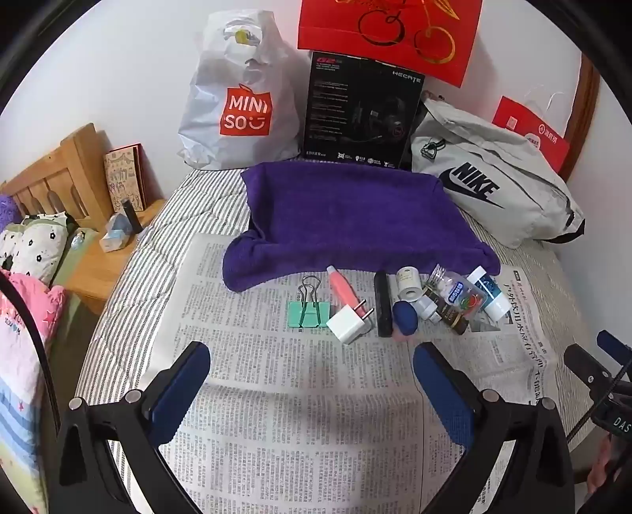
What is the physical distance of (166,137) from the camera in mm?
499

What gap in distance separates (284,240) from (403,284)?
156mm

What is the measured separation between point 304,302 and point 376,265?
0.317 feet

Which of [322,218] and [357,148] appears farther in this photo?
[357,148]

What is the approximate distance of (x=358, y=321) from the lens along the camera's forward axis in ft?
0.698

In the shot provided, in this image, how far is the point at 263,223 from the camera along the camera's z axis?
0.984 feet

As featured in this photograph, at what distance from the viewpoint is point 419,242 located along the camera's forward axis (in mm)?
329

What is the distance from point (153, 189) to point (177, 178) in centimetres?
10.9

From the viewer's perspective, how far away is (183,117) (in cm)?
33.4

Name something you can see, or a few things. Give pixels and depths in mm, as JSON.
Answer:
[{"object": "newspaper", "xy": [300, 415], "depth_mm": 176}]

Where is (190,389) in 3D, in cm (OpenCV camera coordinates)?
(-5.0, 4.7, 8.3)

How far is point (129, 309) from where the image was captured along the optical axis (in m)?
0.227

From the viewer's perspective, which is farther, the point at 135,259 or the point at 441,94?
the point at 441,94

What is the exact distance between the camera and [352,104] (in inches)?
14.27

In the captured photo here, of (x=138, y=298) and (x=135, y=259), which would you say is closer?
(x=138, y=298)

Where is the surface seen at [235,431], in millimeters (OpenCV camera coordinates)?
(-64, 130, 164)

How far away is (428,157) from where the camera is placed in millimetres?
407

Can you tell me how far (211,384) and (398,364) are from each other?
18.1 centimetres
